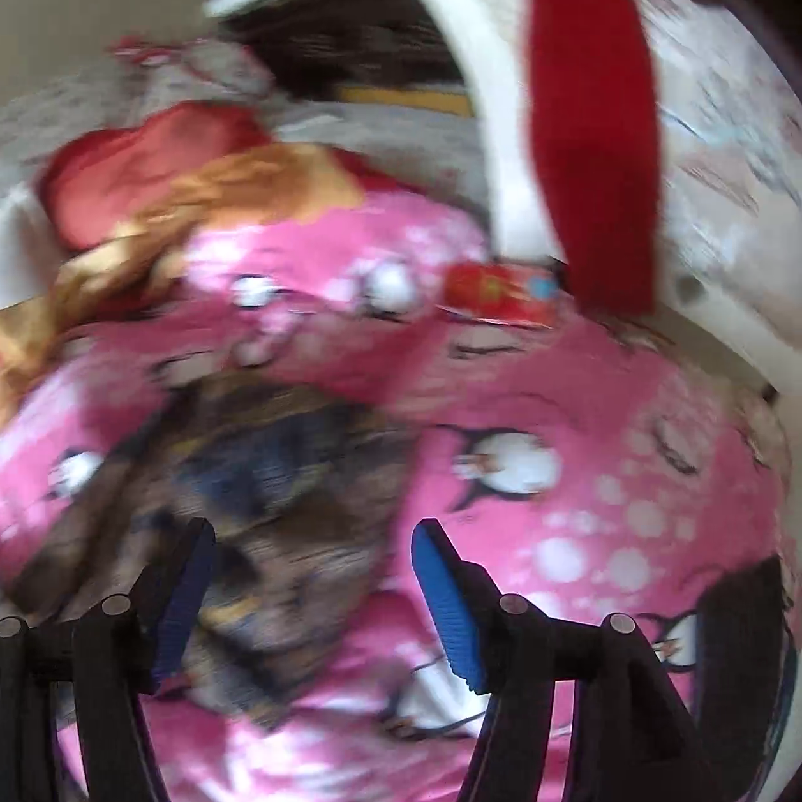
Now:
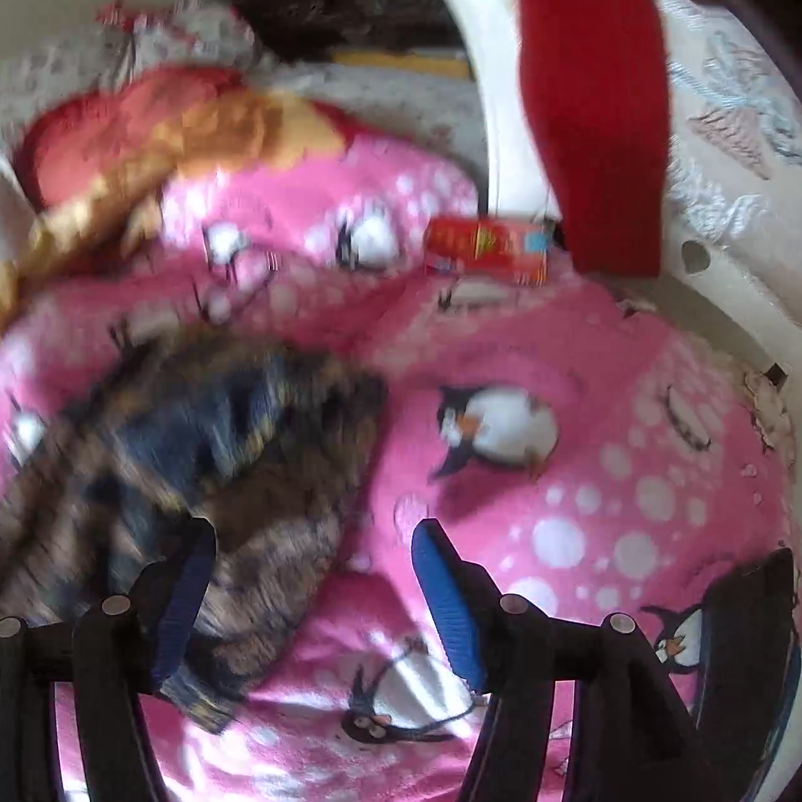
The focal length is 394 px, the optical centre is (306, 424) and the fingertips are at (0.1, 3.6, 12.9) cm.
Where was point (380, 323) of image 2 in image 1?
[402, 368]
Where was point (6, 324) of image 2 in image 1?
[45, 359]
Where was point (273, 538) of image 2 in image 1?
[315, 563]
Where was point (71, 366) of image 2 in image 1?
[117, 405]
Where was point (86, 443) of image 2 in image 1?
[143, 481]
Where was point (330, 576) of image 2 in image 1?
[365, 596]
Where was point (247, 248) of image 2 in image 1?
[274, 295]
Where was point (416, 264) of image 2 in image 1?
[433, 311]
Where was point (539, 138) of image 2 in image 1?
[541, 183]
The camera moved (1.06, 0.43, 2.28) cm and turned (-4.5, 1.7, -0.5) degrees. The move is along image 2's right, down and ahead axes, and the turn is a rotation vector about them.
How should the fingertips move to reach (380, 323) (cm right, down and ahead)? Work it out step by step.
Match in image 1: (402, 368)
Lens distortion: too large to triangulate
Depth by eye ≈ 23.7 cm
Right of the camera ≈ 4.6 cm
Down from the camera ≈ -6.3 cm
Offset = (right, down, depth) - fingertips = (4.6, -6.3, 23.7) - (0.1, 3.6, 12.9) = (4.5, -9.9, 10.8) cm
Between the fingers? no
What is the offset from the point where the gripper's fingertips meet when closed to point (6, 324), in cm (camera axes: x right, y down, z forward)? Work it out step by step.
Match in image 1: (45, 359)
Lens distortion: too large to triangulate
Depth by eye ≈ 21.9 cm
Right of the camera ≈ -22.1 cm
Down from the camera ≈ -7.3 cm
Offset = (right, down, depth) - fingertips = (-22.1, -7.3, 21.9) - (0.1, 3.6, 12.9) = (-22.2, -10.9, 9.0) cm
Between the fingers? no
